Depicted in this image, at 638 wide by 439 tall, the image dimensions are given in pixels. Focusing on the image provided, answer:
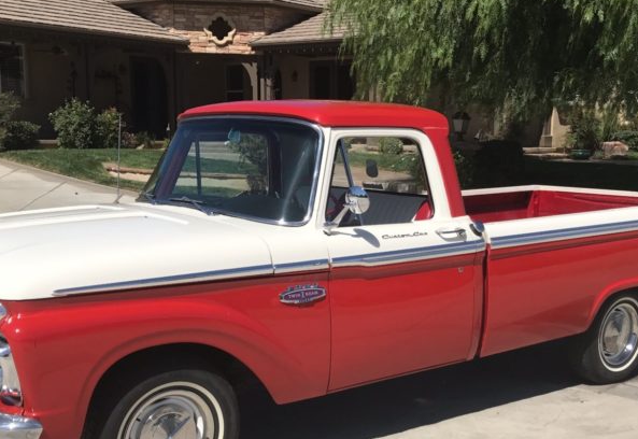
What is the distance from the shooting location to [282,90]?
28038 millimetres

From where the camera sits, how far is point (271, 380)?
13.5 ft

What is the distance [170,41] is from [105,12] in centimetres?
209

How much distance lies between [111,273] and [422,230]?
1839 millimetres

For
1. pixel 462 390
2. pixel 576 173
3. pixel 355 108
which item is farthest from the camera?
pixel 576 173

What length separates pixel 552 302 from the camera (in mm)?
5228

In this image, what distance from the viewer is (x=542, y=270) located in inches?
202

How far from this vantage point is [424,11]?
11170 millimetres

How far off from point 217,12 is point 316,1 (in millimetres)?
3679

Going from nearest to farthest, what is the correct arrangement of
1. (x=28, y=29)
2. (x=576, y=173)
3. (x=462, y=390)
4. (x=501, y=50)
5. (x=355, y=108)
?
(x=355, y=108) < (x=462, y=390) < (x=501, y=50) < (x=576, y=173) < (x=28, y=29)

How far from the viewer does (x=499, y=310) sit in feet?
16.3

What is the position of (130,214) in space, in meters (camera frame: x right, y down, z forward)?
(-1.05, -0.03, 4.56)

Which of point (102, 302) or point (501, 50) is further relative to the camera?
point (501, 50)

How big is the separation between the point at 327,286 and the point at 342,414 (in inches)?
56.2

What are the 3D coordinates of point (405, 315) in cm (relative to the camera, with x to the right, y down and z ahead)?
(48, 54, 451)

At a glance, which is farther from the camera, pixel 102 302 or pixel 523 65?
pixel 523 65

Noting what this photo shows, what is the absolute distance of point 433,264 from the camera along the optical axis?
181 inches

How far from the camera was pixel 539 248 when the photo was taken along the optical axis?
5090mm

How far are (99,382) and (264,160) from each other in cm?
155

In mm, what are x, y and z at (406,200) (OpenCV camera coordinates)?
(548, -117, 5083)

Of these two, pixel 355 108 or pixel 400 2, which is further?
pixel 400 2

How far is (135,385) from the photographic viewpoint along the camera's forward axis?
375 centimetres

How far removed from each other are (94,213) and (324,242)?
4.53 feet
